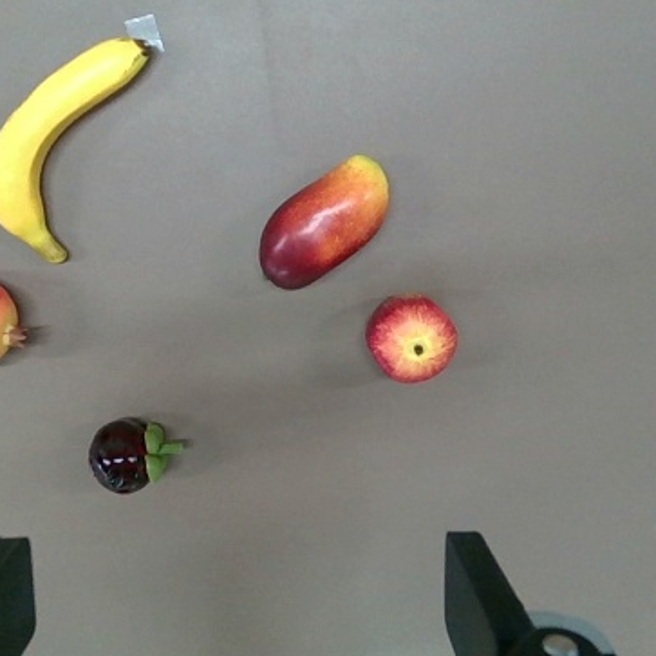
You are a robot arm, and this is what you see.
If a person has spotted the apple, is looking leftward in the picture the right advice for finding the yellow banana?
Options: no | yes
yes
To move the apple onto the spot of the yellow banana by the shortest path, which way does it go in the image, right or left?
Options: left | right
left
